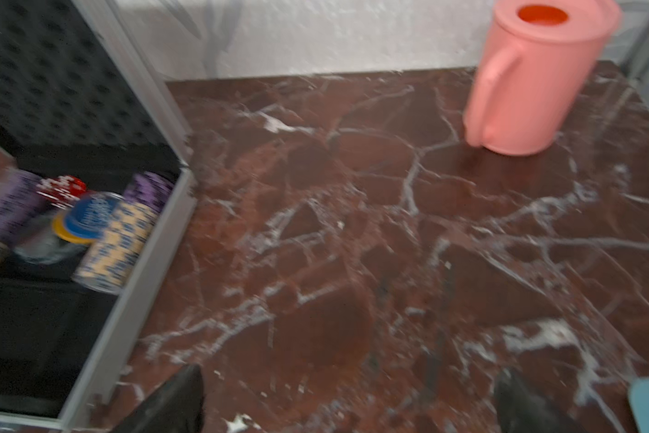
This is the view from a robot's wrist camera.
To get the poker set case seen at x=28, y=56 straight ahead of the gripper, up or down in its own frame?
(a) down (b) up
b
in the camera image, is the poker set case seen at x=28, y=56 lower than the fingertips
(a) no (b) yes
a
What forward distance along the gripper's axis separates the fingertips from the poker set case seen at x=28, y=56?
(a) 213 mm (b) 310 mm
a
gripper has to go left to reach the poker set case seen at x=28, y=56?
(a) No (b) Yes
b
